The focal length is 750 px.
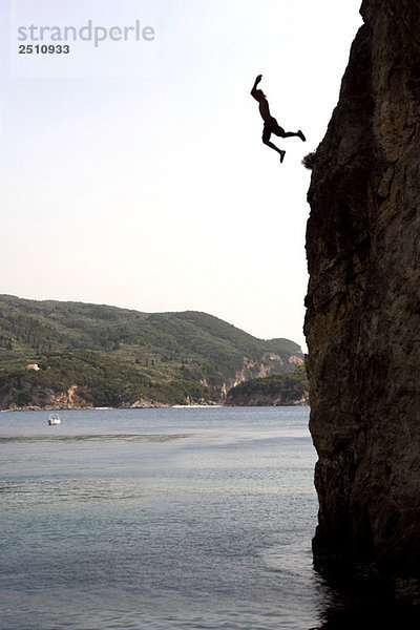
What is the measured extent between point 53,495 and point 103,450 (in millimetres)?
37476

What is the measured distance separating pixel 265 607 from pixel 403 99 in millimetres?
12896

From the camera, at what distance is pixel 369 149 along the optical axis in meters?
20.4

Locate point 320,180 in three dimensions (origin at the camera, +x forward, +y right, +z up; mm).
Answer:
(22422, 3296, 4015)

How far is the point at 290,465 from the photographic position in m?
55.0

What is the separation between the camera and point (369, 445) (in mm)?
18797

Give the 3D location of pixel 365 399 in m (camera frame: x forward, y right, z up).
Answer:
(19.02, 3.94, -2.13)

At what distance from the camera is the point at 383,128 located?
19.7m

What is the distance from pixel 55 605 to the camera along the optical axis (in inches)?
728

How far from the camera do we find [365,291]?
63.7ft

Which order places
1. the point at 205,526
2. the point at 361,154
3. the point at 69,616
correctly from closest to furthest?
the point at 69,616, the point at 361,154, the point at 205,526

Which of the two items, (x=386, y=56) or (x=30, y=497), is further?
(x=30, y=497)

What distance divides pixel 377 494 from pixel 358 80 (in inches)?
447

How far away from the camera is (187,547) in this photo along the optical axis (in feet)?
82.8

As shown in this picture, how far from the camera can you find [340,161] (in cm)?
2144

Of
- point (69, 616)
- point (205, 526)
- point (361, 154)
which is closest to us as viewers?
point (69, 616)

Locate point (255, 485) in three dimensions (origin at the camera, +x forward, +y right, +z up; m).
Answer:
(42.53, 2.58, -9.63)

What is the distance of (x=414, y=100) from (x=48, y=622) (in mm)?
15005

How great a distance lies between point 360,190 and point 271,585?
10906 millimetres

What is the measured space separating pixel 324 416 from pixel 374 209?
589 centimetres

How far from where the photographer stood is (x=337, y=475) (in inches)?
804

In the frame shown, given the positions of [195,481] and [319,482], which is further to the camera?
[195,481]

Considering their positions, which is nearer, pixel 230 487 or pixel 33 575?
pixel 33 575
